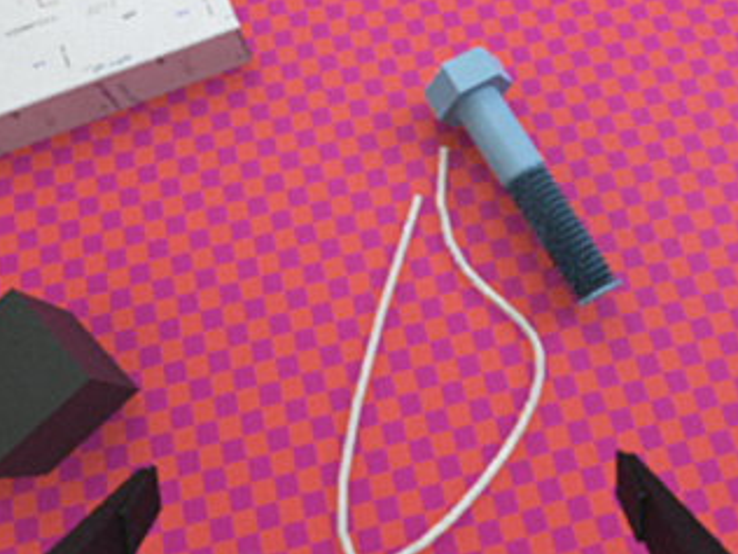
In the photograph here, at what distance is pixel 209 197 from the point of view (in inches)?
11.85

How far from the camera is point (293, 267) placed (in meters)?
0.29

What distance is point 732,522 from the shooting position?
256mm

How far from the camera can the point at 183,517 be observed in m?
0.27

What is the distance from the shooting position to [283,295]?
0.29 m

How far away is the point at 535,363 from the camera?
27.3cm

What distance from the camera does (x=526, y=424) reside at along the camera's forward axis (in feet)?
0.88
